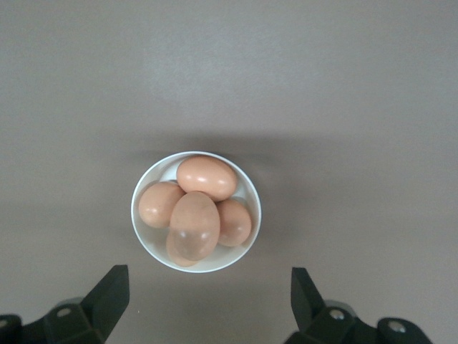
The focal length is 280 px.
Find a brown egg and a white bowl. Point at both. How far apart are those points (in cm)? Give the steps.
Brown egg: at (202, 173), depth: about 24.5 cm
White bowl: at (162, 171), depth: about 26.5 cm
Gap in the image plane: about 4.1 cm
Depth gap = 26.5 - 24.5 = 2.0 cm
Total distance = sqrt(gap in the image plane^2 + depth gap^2) = sqrt(4.1^2 + 2.0^2) = 4.6 cm
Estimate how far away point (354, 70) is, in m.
0.263
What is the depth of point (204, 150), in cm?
28.3
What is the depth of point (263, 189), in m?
0.292
